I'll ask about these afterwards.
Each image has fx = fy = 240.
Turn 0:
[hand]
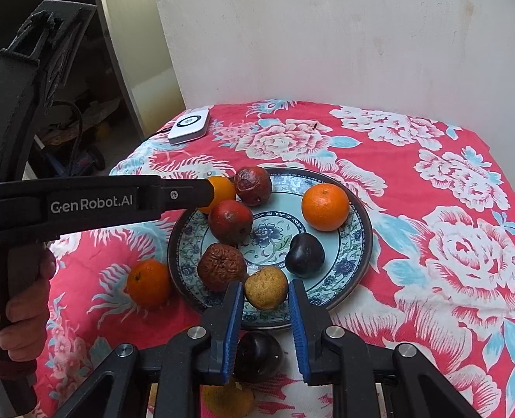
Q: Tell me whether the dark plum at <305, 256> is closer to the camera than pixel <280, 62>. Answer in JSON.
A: {"estimate": true}
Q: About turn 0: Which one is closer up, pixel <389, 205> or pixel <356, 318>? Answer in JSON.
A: {"estimate": "pixel <356, 318>"}
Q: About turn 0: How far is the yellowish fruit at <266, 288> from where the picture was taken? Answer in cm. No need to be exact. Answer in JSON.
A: {"estimate_cm": 12}
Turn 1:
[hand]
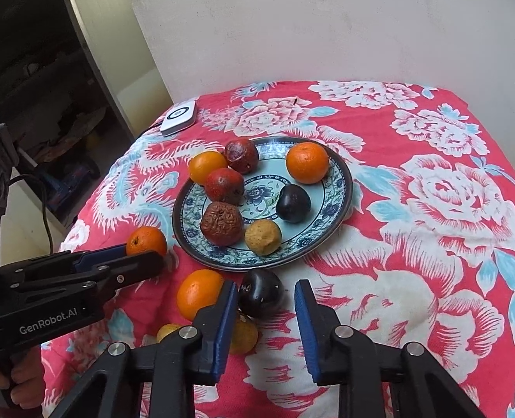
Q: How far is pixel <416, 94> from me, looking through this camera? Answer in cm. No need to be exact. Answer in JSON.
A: {"estimate_cm": 28}
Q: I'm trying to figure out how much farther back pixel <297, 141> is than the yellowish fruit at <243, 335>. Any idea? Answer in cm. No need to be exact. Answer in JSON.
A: {"estimate_cm": 11}
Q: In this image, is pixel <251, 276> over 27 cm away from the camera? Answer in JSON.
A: {"estimate": false}
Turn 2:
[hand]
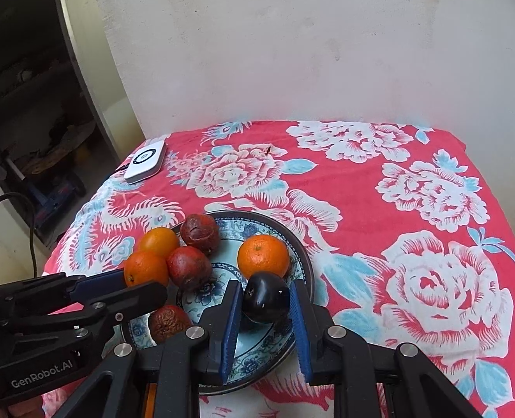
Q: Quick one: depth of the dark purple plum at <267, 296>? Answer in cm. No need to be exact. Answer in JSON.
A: {"estimate_cm": 12}
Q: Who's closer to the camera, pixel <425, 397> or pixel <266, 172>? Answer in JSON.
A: {"estimate": "pixel <425, 397>"}
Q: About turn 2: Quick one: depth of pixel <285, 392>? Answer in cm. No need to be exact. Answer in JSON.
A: {"estimate_cm": 11}
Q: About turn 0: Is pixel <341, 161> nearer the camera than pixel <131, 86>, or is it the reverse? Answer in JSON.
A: {"estimate": "pixel <341, 161>"}
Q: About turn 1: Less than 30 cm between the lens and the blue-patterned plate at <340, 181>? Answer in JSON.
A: {"estimate": true}
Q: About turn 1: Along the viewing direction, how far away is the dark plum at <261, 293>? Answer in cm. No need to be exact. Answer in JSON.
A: {"estimate_cm": 12}
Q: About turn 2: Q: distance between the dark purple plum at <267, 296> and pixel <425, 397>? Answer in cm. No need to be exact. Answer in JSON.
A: {"estimate_cm": 9}
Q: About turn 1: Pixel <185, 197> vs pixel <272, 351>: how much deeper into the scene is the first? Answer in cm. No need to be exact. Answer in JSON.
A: {"estimate_cm": 10}
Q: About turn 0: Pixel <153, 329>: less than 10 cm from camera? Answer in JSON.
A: {"estimate": false}
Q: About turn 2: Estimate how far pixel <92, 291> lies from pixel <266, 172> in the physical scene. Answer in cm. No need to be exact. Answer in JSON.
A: {"estimate_cm": 21}
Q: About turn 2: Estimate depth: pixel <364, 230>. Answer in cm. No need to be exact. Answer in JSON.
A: {"estimate_cm": 18}
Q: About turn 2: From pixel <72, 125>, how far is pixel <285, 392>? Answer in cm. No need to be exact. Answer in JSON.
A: {"estimate_cm": 344}
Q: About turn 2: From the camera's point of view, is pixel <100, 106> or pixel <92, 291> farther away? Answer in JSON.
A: {"estimate": "pixel <100, 106>"}
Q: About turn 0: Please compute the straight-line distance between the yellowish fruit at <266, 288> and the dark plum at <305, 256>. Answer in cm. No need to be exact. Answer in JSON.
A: {"estimate_cm": 3}
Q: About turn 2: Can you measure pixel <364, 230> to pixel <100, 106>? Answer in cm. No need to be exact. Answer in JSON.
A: {"estimate_cm": 152}
